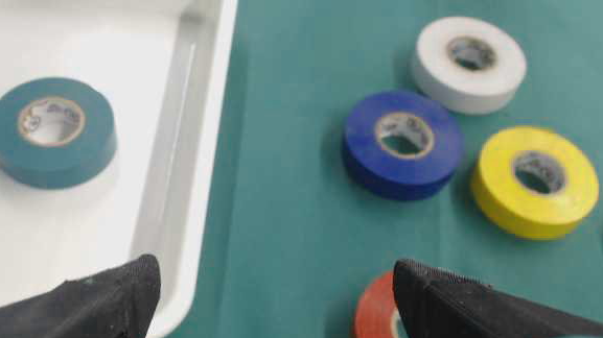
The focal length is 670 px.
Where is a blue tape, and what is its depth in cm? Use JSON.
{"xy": [398, 176], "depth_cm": 39.2}
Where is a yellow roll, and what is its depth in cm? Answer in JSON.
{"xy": [535, 185], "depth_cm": 42.2}
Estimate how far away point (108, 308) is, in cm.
12.4
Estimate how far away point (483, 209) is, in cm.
40.7
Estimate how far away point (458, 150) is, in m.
0.41
